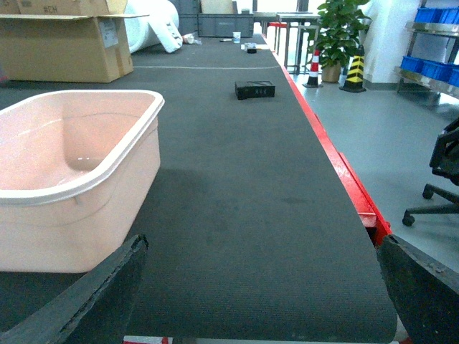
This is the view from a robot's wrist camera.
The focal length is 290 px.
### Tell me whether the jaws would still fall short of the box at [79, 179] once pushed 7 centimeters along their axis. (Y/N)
Y

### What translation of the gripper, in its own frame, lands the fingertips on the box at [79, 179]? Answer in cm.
left 15.5 centimeters, down 6.4 centimeters, forward 15.0 centimeters

